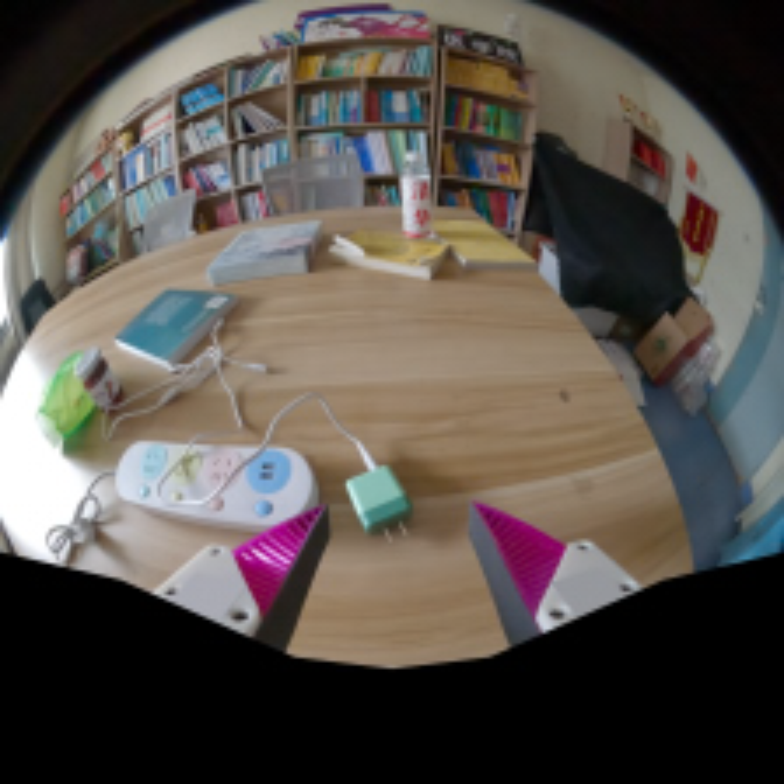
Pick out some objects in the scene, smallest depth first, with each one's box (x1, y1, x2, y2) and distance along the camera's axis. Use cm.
- green charger: [346, 466, 413, 532]; 22.6 cm
- white cable: [102, 318, 266, 441]; 34.4 cm
- teal book: [116, 290, 238, 371]; 40.5 cm
- white bottle: [399, 150, 430, 238]; 50.1 cm
- thick gray book: [206, 220, 322, 287]; 52.0 cm
- open yellow book: [329, 231, 448, 280]; 54.5 cm
- open yellow book: [434, 220, 536, 270]; 59.6 cm
- gray chair: [262, 154, 364, 214]; 114.4 cm
- gray chair: [144, 189, 196, 252]; 131.5 cm

